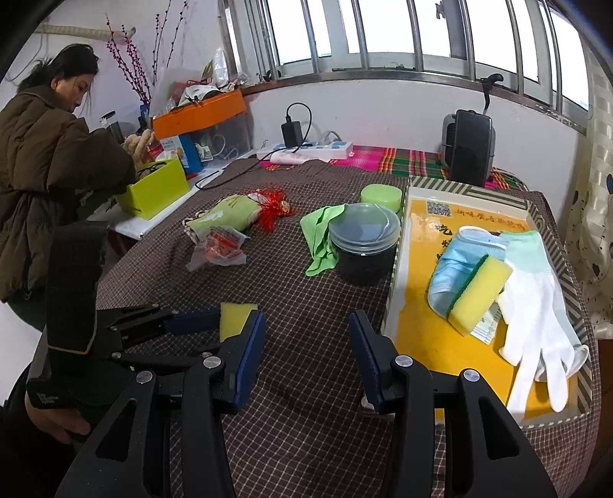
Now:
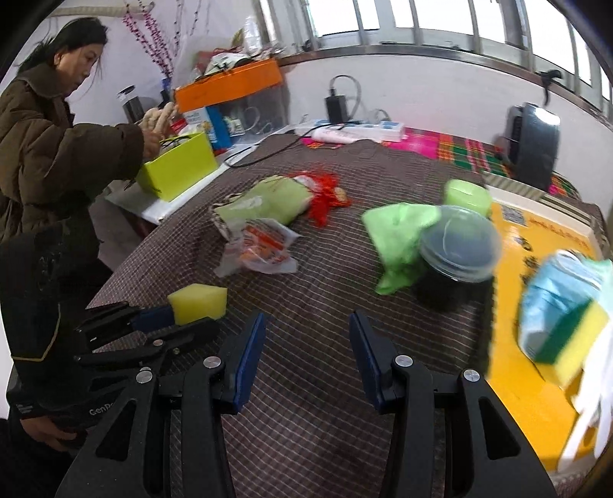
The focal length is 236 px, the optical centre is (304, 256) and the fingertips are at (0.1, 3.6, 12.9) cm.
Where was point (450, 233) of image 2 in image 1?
[353, 221]
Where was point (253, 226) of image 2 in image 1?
[215, 232]
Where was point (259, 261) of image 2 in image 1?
[219, 257]
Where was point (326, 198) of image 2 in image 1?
[274, 210]
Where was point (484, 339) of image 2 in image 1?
[386, 298]
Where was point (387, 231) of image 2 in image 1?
[313, 228]
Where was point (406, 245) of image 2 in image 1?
[323, 235]
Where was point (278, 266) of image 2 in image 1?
[233, 260]
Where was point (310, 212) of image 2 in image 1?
[260, 221]
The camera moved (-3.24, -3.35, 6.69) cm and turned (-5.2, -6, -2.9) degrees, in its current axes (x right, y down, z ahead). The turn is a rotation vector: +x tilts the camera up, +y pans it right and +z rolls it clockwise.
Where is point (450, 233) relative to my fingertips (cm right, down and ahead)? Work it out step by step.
Match in image 1: (353, 221)
Lens distortion: too large to triangulate
Depth by eye ≈ 14.4 cm
Right of the camera ≈ 10.3 cm
Down from the camera ≈ -1.7 cm
From the fingertips = (right, down, depth) - fingertips = (10.3, -1.7, 14.4) - (0.1, 3.6, 12.9) = (10.2, -5.3, 1.5) cm
Would the fingertips close on that exact spot? no
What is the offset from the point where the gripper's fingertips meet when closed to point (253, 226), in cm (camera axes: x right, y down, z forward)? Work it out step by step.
Match in image 1: (215, 232)
Lens distortion: too large to triangulate
Depth by eye ≈ 22.5 cm
Right of the camera = (x - centre x) * depth / focal length = (253 - 304) * 22.5 / 236 = -4.9 cm
Down from the camera = (y - centre y) * depth / focal length = (226 - 256) * 22.5 / 236 = -2.9 cm
From the fingertips = (right, down, depth) - fingertips = (-4.9, -2.9, 22.5) - (0.1, 3.6, 12.9) = (-5.0, -6.5, 9.6) cm
Would the fingertips close on that exact spot? no
